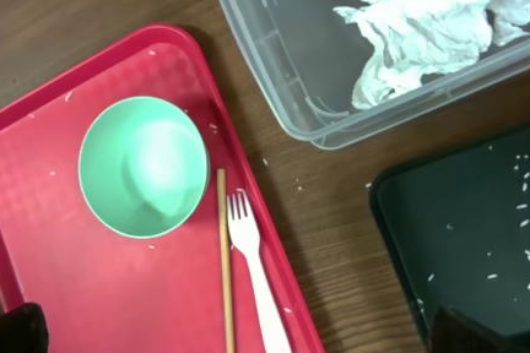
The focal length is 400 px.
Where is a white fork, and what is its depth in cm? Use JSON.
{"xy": [260, 289], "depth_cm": 35.3}
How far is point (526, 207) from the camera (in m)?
0.306
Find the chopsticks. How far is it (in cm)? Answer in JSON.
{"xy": [225, 289], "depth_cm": 36.1}
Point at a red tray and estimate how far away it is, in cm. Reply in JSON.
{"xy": [80, 314], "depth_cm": 40.6}
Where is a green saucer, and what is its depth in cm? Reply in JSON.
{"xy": [141, 168], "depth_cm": 36.9}
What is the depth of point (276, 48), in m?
0.350
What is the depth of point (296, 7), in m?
0.346
